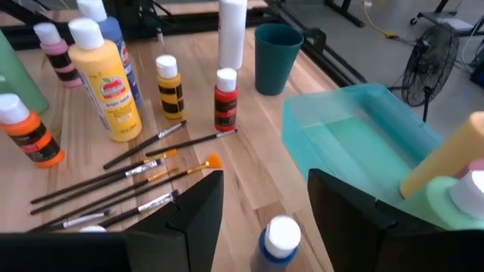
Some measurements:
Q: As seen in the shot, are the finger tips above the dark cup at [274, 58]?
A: No.
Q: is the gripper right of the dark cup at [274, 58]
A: No.
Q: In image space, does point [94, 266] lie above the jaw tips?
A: No.
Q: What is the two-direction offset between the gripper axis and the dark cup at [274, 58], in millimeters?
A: Right 32 millimeters, up 34 millimeters.
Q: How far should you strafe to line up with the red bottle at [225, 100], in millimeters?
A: Left 41 millimeters.
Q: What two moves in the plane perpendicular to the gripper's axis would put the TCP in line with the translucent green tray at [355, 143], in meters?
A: Right 0.167 meters, down 0.097 meters.
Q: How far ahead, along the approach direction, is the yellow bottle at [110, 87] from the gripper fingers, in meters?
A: 0.194 meters.
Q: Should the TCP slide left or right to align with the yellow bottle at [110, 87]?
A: Left.
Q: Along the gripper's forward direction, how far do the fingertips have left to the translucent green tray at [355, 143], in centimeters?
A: 27.5 centimeters.
